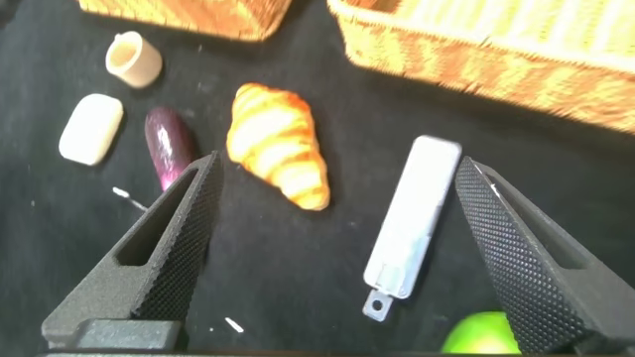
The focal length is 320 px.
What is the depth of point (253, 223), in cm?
30.2
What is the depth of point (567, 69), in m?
0.200
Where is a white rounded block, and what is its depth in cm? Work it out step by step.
Pixel: (97, 113)
Edge pixels: (75, 160), (107, 96)
Size in pixels = sqrt((107 - 75)**2 + (160 - 96)**2) = 72 px
Physical size ~ 8.8 cm
Distance from the camera = focal length * physical size / size in pixels = 320 * 8.8 / 72 = 39.1 cm
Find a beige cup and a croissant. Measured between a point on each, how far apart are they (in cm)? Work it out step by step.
Beige cup: at (133, 58), depth ~ 38.0 cm
Croissant: at (272, 142), depth ~ 27.2 cm
Gap in the image plane ~ 21.4 cm
Depth gap = 38.0 - 27.2 = 10.8 cm
Straight-line distance = sqrt(gap in the image plane**2 + depth gap**2) = sqrt(21.4**2 + 10.8**2) = 24.0 cm
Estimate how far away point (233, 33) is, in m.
0.374
